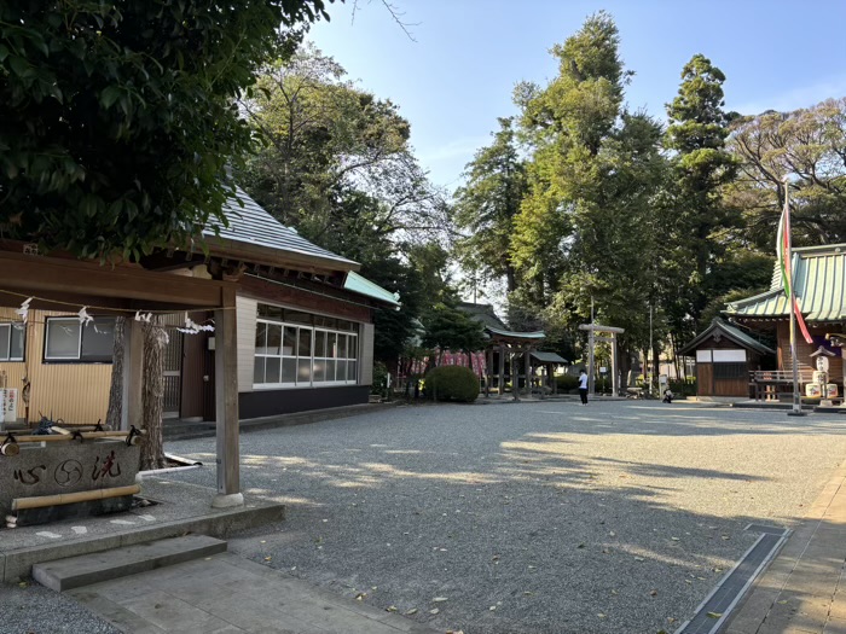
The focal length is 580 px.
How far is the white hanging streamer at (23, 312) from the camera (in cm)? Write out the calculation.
Endpoints: (28, 297), (23, 323)
Real size ≈ 24.6 cm
Size in pixels = √((28 - 23)² + (323 - 297)²) = 26 px
Distance from the camera = focal length · real size / size in pixels = 580 · 24.6 / 26 = 548.8 cm
